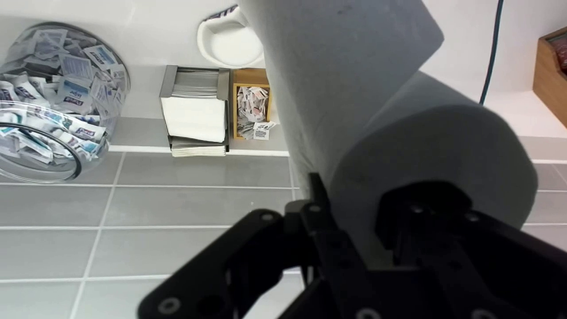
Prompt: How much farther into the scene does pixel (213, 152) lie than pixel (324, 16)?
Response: Relative to the camera, pixel (213, 152) is deeper than pixel (324, 16) by 61.2 centimetres.

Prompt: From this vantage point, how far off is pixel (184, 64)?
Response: Measured from the camera, pixel (184, 64) is 72.2 centimetres away.

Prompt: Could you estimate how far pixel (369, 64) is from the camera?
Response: Relative to the camera, pixel (369, 64) sits at a depth of 14.8 centimetres.

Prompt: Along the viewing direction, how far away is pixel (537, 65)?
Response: Along the camera's viewing axis, pixel (537, 65) is 80.5 centimetres out.

